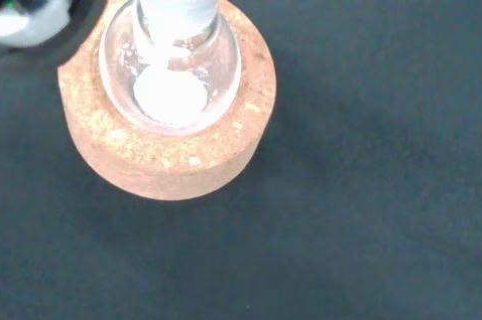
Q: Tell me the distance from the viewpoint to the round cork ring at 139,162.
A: 20.9 centimeters
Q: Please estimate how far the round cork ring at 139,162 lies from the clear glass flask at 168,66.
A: 3.3 centimeters
